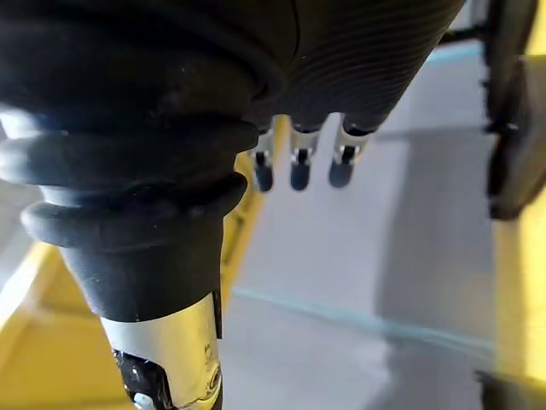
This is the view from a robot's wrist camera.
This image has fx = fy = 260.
> Could you figure out which of the surface at column 72, row 166 and the surface at column 121, row 331 is farther away?
a) the surface at column 121, row 331
b) the surface at column 72, row 166
a
> Could you figure out which of the surface at column 218, row 245 and the surface at column 124, row 130 is farther away?
a) the surface at column 218, row 245
b) the surface at column 124, row 130
a
> the depth at the surface at column 219, row 221?
a) 0.8 cm
b) 1.6 cm
c) 6.6 cm
d) 3.3 cm
c
> Let me know the depth of the surface at column 183, row 245.
a) 6.2 cm
b) 10.1 cm
c) 3.8 cm
a
